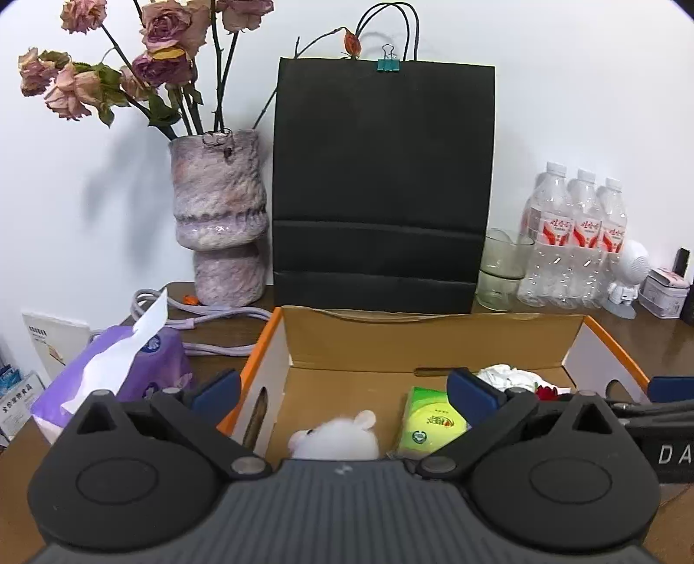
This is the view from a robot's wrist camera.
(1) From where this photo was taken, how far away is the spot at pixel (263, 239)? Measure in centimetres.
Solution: 46.7 centimetres.
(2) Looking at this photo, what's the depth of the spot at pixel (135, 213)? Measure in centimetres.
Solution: 51.4 centimetres.
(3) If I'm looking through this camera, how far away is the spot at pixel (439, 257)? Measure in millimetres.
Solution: 377 millimetres.
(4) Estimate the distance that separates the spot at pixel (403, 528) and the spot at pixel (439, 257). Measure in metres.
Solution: 0.360 metres.
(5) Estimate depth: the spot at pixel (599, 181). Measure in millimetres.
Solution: 408 millimetres.
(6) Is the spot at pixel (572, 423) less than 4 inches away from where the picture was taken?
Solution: Yes.
